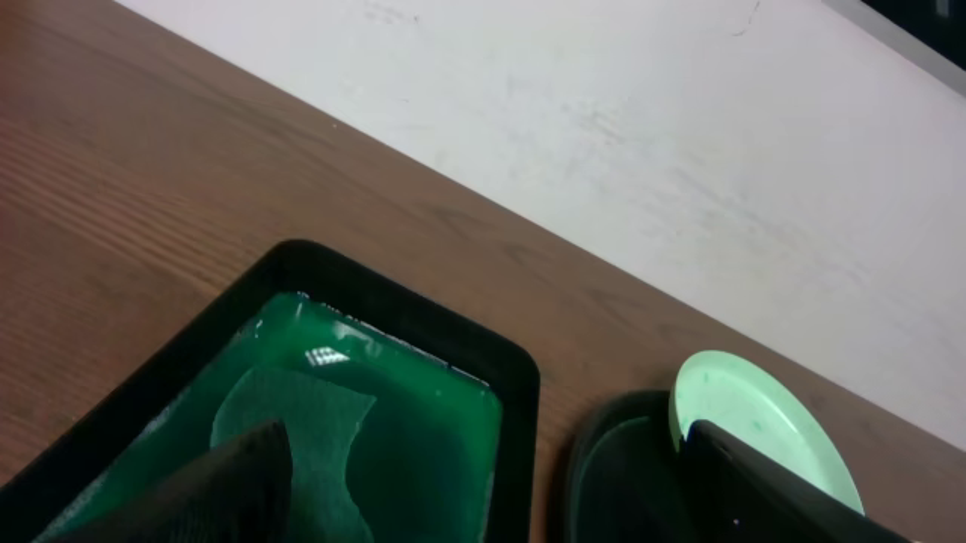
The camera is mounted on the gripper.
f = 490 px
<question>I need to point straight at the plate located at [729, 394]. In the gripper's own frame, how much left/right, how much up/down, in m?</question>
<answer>0.223m to the right, then 0.225m down</answer>
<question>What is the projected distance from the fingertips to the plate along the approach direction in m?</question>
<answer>0.282m</answer>
